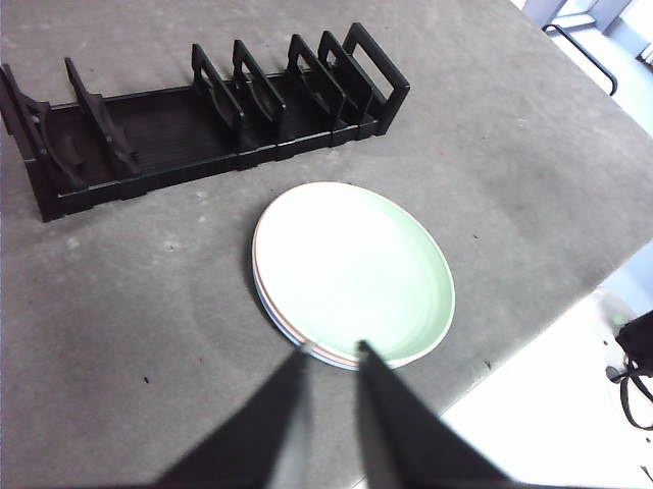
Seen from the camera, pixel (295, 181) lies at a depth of 52.1 centimetres.
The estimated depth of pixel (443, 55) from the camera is 76.8 centimetres.
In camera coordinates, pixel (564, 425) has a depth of 46.2 centimetres.
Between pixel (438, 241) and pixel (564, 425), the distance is 22.7 centimetres.
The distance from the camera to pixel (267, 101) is 52.9 centimetres.
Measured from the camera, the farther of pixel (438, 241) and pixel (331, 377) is pixel (438, 241).
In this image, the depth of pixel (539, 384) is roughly 47.9 centimetres.
